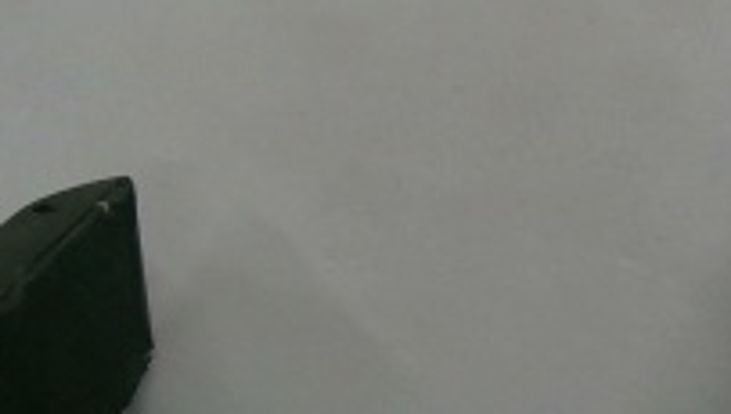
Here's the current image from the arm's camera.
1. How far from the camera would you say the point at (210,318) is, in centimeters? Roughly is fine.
about 10 centimeters
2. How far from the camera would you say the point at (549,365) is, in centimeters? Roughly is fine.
about 10 centimeters
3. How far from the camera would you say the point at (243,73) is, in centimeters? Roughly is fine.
about 12 centimeters
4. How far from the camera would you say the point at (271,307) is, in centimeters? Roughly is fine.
about 10 centimeters
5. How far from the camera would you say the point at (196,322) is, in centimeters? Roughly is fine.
about 10 centimeters
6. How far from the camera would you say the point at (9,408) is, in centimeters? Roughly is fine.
about 7 centimeters
